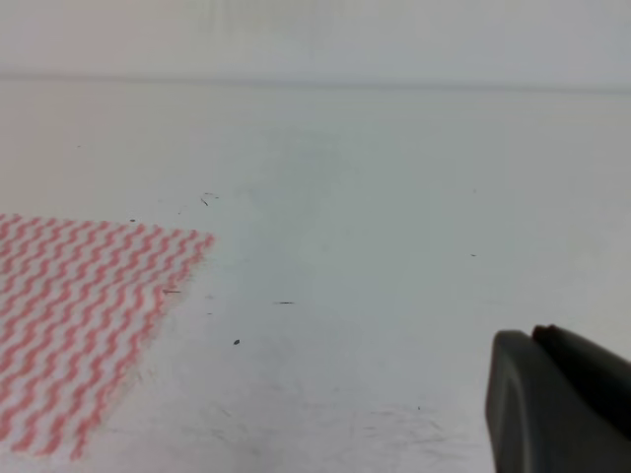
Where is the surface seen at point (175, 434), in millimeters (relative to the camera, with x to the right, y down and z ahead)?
(-62, 87, 292)

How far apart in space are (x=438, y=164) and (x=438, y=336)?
0.225 m

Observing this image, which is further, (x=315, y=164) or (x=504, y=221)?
(x=315, y=164)

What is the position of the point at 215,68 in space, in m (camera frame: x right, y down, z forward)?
(-0.098, -0.203, 0.660)

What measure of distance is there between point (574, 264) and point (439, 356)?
13.3 centimetres

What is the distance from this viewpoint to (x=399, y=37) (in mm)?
618

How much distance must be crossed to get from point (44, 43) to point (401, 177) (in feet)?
1.439

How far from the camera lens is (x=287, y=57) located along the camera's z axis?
0.643m

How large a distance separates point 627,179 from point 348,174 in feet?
0.743

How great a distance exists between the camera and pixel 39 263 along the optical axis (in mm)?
416

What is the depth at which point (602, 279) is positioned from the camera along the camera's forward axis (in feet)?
1.266

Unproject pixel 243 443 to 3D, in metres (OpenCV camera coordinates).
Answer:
(-0.029, 0.090, 0.286)

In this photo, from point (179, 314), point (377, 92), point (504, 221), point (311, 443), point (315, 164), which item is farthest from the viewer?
point (377, 92)

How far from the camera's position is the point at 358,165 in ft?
1.747

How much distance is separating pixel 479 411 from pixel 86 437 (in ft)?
0.632

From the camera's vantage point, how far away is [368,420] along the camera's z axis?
0.296 metres

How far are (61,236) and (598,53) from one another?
0.537m

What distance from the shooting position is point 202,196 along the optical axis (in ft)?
1.614

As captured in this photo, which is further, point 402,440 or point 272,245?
point 272,245

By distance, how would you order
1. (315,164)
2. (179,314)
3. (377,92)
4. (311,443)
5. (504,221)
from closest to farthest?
(311,443)
(179,314)
(504,221)
(315,164)
(377,92)

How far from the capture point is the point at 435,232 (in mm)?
437

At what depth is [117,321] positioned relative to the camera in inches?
14.29
